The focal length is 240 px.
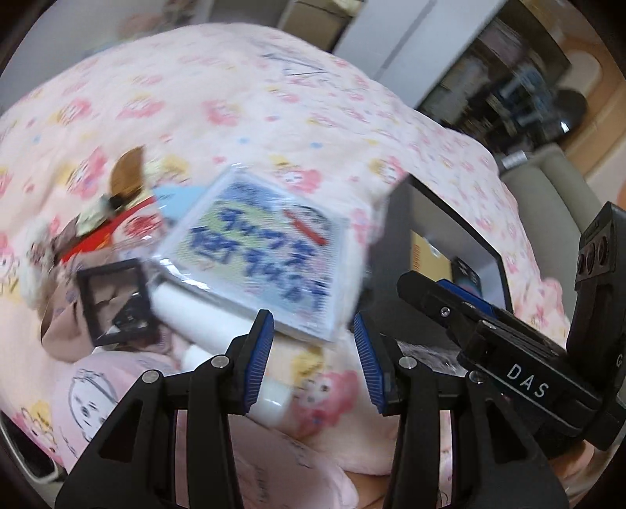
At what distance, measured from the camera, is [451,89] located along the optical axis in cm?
119.5

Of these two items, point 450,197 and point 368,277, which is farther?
point 450,197

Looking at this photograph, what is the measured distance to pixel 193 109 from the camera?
322 mm

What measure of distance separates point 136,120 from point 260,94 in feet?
0.95

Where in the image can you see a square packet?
(258,259)

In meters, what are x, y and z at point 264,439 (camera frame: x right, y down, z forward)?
(-0.043, 0.162, 0.168)

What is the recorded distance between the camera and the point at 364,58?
1265 millimetres

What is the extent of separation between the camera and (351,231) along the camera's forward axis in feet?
1.09

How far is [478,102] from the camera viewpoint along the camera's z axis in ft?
3.86

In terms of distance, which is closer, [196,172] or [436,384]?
[436,384]

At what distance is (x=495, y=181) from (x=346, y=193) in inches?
34.33

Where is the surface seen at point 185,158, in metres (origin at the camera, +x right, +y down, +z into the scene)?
(-0.183, -0.143, 0.291)

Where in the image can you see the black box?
(430,219)

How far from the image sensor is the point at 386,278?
9.82 inches

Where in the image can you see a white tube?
(204, 317)

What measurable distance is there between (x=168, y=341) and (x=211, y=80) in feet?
1.59

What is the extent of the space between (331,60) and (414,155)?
0.60 meters

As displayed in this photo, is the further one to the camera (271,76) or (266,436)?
(271,76)

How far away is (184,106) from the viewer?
0.32 metres

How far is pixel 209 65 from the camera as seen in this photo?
0.39 meters
